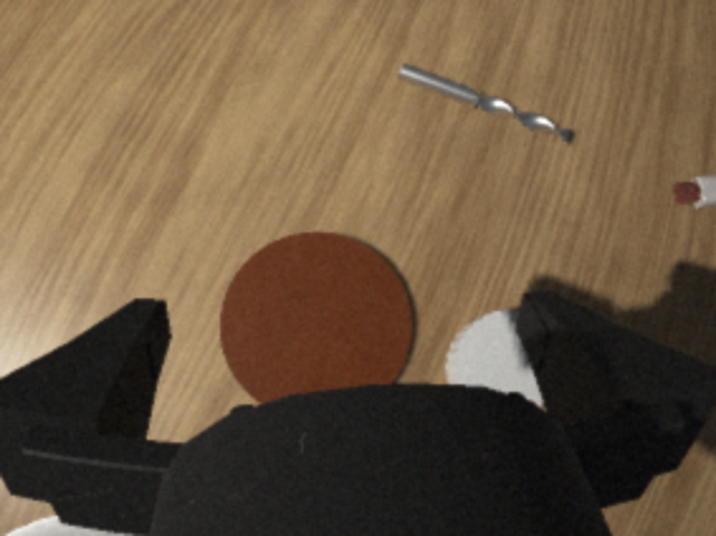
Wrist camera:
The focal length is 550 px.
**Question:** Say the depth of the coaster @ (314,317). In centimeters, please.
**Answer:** Approximately 27.2 centimeters.

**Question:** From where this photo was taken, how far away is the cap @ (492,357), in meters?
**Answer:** Approximately 0.254 meters.

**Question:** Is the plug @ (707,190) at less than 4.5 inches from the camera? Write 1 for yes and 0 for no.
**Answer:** 0

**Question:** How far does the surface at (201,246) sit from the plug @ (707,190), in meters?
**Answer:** Approximately 0.287 meters.

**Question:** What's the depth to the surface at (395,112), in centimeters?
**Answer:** Approximately 29.7 centimeters.

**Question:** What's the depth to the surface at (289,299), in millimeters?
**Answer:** Approximately 273 millimeters.

